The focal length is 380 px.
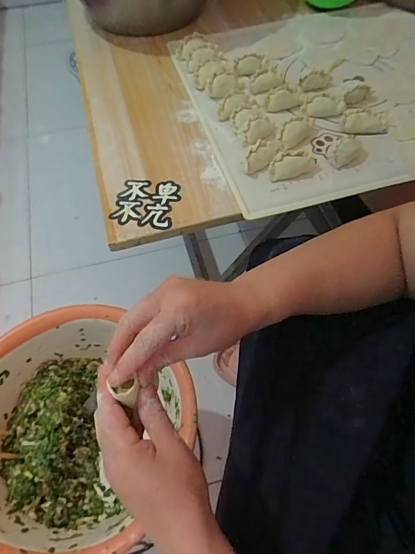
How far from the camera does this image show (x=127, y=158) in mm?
488

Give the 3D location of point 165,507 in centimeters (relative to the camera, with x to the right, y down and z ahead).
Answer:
(-2.8, 15.8, 25.8)

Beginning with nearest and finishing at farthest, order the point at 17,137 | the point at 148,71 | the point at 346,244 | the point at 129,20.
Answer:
the point at 346,244
the point at 148,71
the point at 129,20
the point at 17,137

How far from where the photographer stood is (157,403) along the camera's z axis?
0.992ft

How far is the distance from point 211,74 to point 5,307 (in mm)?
772

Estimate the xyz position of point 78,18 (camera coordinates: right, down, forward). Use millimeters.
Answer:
(-227, -455, 663)

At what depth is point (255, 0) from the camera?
2.498ft

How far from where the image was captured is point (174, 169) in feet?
1.565

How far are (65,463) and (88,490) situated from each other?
0.166 ft

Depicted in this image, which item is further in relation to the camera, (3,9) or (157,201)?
(3,9)

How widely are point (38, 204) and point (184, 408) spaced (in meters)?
0.918

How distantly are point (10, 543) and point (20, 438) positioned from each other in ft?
0.382

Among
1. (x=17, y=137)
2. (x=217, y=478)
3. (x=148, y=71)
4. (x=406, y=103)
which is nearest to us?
(x=406, y=103)

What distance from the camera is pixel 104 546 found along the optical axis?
1.251ft

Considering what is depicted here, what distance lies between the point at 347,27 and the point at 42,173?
0.941 m

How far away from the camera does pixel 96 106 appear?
544mm

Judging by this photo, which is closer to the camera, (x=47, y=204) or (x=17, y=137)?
(x=47, y=204)

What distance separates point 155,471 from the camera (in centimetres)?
26.6

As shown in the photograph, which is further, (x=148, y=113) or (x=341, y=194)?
(x=148, y=113)

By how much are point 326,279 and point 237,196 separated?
0.161 metres

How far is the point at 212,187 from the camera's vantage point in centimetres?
46.2

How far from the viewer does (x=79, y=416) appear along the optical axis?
51.1cm

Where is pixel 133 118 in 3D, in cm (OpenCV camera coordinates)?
(-10.4, -22.3, 52.8)
